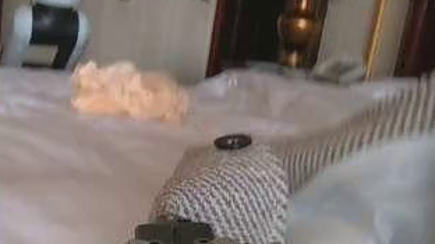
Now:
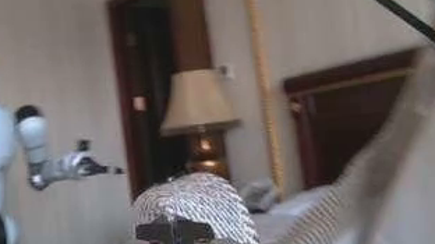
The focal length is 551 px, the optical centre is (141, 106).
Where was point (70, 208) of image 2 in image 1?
[149, 30]
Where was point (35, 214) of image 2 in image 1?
[114, 26]
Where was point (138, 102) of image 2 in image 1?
out of view
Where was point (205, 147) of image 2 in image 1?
[303, 5]
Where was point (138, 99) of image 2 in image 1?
out of view
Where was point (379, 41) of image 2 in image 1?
out of view
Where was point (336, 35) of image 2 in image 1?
out of view
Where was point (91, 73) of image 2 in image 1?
out of view
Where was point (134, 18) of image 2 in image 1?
out of view
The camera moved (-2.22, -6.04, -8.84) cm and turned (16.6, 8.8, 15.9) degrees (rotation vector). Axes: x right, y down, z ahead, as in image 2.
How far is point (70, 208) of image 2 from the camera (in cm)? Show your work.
Same point in image 1: (149, 30)
Lens distortion: small
With the camera's turn undone = (149, 30) rotated by (-16.6, -8.8, -15.9) degrees = (65, 202)
Parallax in y = 202 - 208 = -6 px, too small to triangulate
Depth ≈ 390.9 cm
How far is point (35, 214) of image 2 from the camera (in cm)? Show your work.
Same point in image 1: (114, 26)
Lens distortion: small
With the camera's turn undone = (114, 26) rotated by (-16.6, -8.8, -15.9) degrees = (29, 208)
Parallax in x = 29 - 35 = -6 px, too small to triangulate
Depth ≈ 378.4 cm
